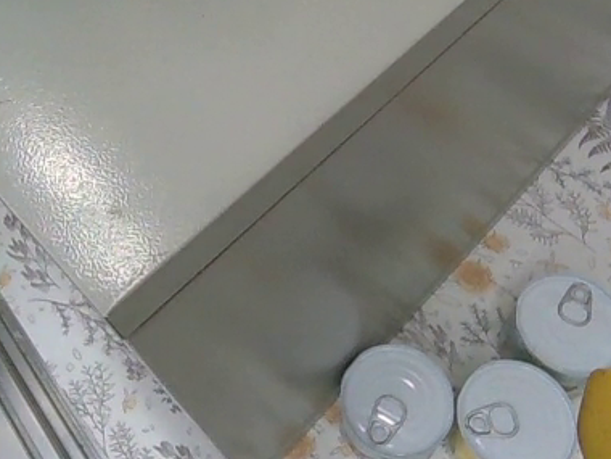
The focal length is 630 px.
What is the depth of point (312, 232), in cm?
23.7
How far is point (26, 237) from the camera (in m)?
0.590
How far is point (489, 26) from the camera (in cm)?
24.6
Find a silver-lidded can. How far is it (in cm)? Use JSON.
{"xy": [396, 392], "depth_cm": 41.9}
